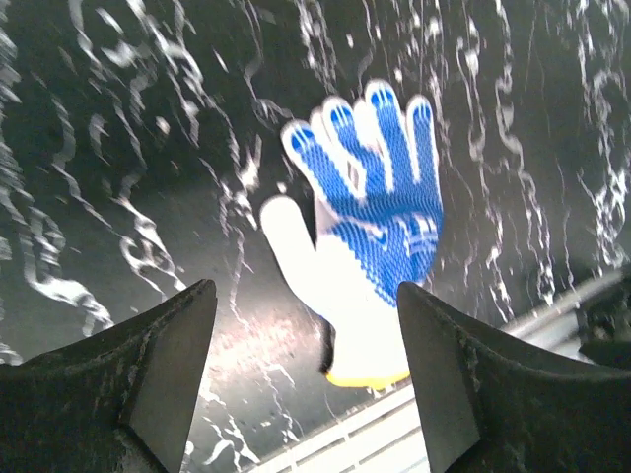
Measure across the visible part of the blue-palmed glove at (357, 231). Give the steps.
Real size ≈ 13.7 cm
Edges: (261, 210), (436, 249)
Size in pixels = √((436 − 261)² + (249 − 210)²) = 179 px
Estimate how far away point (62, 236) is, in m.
0.24
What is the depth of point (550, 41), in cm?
37.3
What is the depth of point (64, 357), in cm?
7.4
